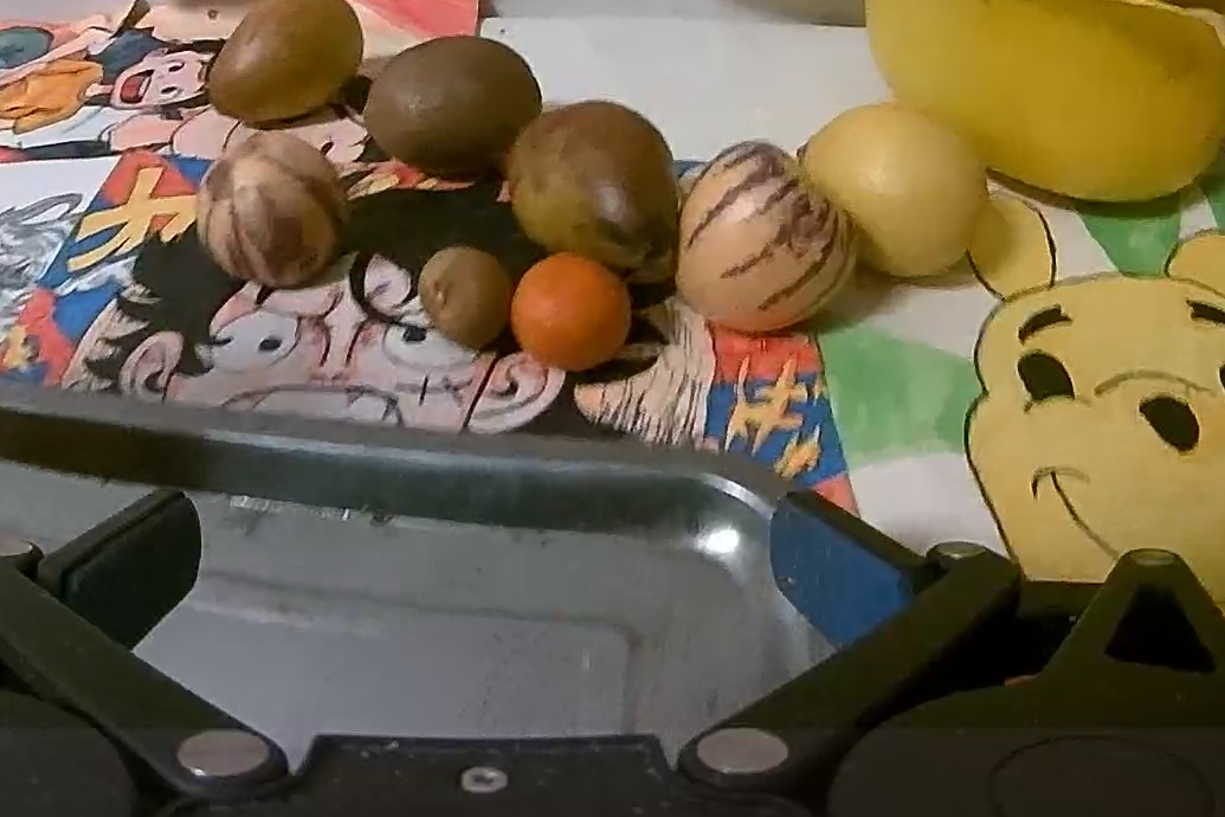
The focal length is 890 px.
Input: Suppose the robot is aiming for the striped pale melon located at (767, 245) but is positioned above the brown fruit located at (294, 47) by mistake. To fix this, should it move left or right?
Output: Right.
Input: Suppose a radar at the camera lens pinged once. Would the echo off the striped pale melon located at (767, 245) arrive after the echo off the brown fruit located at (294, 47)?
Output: No.
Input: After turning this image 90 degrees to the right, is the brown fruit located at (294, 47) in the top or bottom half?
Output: Top.
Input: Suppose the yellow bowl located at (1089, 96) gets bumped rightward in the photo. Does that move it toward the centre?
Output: No.
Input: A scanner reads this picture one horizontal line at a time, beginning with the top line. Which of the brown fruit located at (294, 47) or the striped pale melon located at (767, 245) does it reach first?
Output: The brown fruit.
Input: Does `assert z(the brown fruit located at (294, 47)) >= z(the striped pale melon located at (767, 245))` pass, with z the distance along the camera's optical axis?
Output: Yes.
